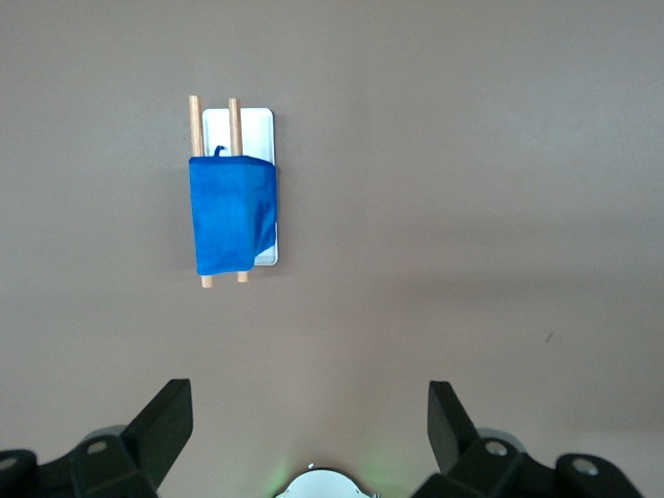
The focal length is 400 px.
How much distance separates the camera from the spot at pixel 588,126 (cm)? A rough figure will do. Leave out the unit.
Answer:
59
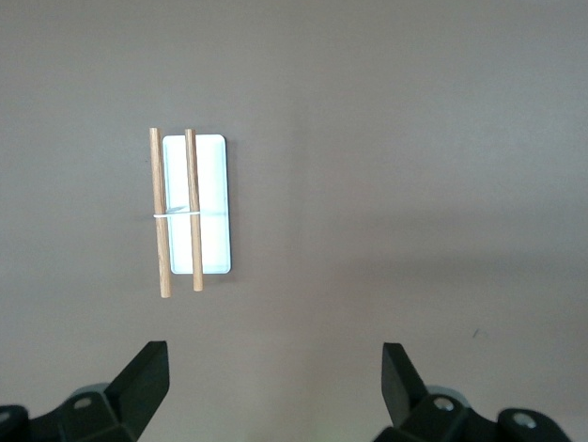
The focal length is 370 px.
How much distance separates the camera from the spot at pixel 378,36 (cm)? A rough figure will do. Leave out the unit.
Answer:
61
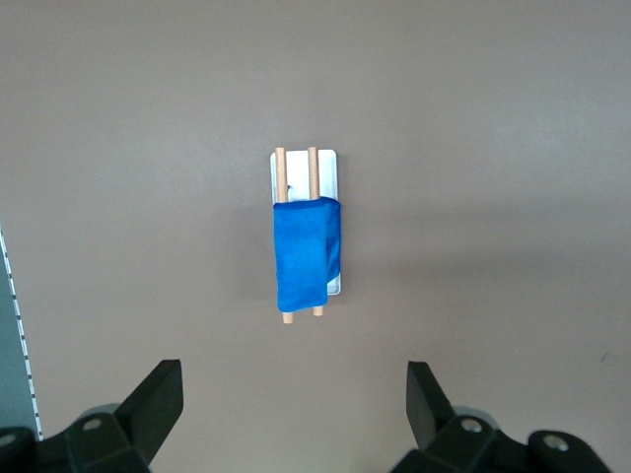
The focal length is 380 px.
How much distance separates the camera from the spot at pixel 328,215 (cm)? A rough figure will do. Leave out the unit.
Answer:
55
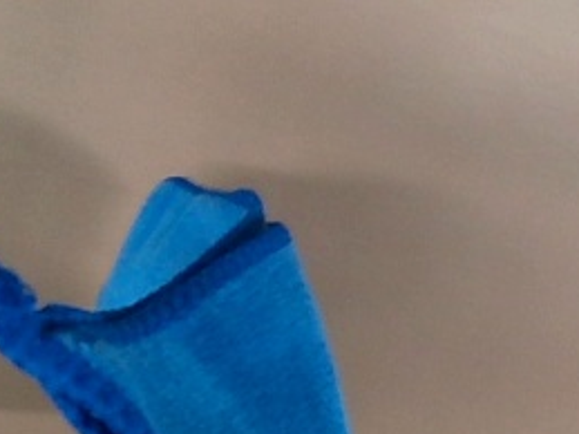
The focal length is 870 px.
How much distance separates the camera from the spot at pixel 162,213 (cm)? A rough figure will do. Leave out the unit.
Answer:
28
